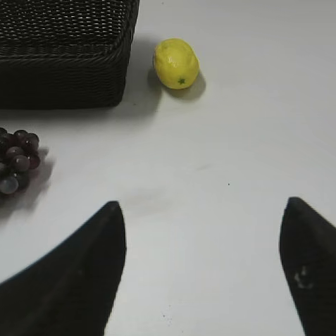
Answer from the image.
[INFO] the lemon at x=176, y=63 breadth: 6.1 cm
